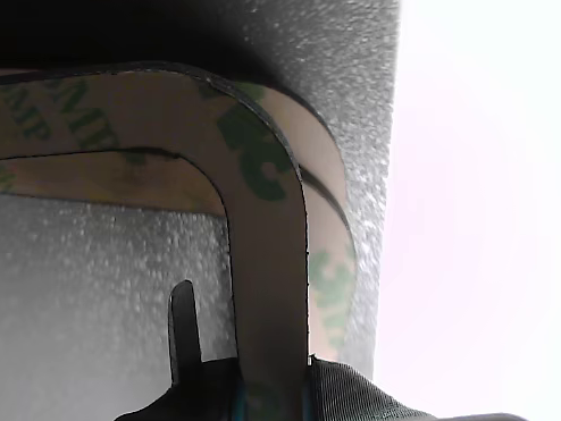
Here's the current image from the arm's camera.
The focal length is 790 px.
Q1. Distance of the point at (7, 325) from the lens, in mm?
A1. 177 millimeters

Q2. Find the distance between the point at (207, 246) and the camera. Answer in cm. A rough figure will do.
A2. 17 centimeters

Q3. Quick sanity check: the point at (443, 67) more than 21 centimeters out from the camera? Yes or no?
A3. no

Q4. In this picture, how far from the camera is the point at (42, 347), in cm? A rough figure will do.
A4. 18 centimeters

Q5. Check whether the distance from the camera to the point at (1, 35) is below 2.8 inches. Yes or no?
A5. no

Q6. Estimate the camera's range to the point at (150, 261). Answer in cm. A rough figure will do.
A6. 17 centimeters

